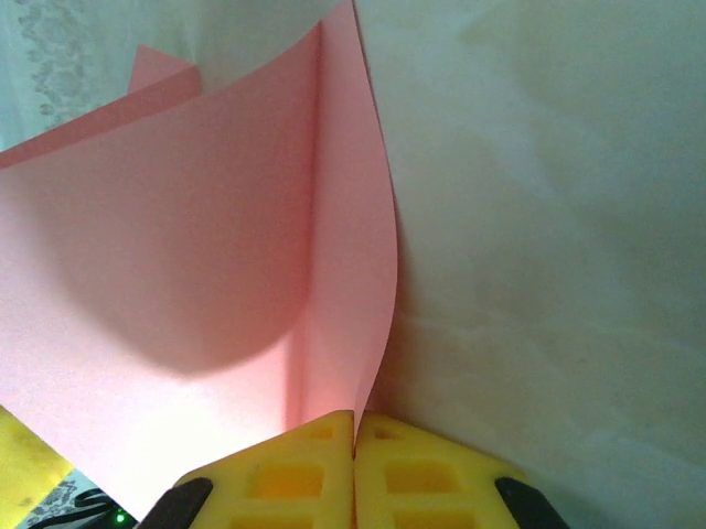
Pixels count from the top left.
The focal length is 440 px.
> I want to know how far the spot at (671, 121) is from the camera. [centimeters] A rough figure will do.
Roughly 4 centimeters from the viewpoint.
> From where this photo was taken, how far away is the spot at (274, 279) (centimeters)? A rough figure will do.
I'd estimate 10 centimeters.
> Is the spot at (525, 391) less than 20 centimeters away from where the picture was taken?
Yes.
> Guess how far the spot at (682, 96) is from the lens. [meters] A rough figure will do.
It's 0.04 meters away.
